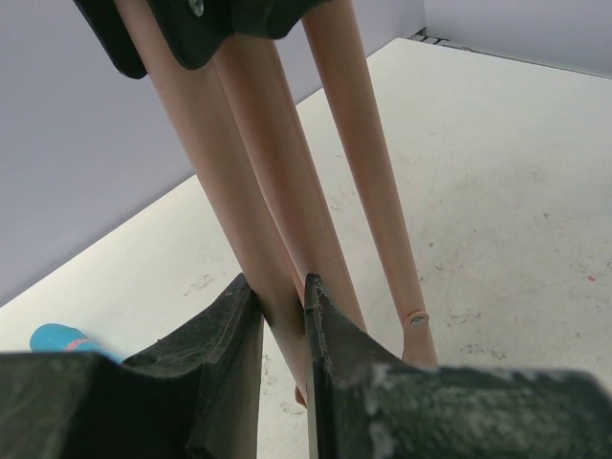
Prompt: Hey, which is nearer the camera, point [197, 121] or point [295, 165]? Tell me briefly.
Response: Point [197, 121] is closer to the camera.

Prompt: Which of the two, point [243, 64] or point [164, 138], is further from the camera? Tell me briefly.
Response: Probably point [164, 138].

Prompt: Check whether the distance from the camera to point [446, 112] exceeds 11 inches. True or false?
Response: True.

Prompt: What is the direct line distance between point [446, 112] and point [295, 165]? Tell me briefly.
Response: roughly 18.5 inches

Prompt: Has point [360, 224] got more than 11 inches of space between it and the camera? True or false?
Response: True.

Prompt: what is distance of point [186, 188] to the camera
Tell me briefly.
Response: That's 23.8 inches.

